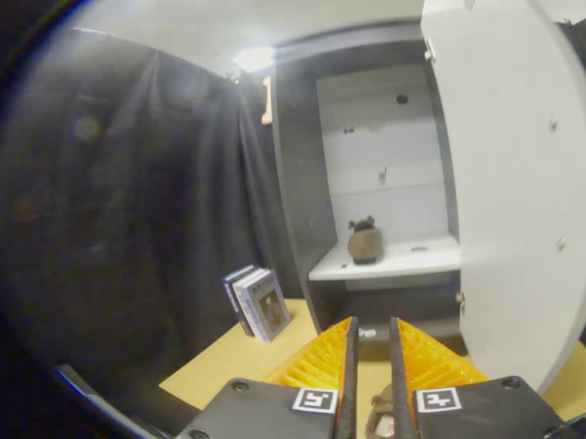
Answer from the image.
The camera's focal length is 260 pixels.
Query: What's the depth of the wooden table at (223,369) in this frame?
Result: Roughly 66.2 centimeters.
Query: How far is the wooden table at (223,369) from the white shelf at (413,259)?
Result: Roughly 68.7 centimeters.
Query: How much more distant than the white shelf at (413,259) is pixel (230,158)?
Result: Roughly 60.9 centimeters.
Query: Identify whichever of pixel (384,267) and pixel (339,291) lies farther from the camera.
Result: Pixel (339,291).
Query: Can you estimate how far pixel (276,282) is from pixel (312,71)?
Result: Roughly 75.3 centimeters.
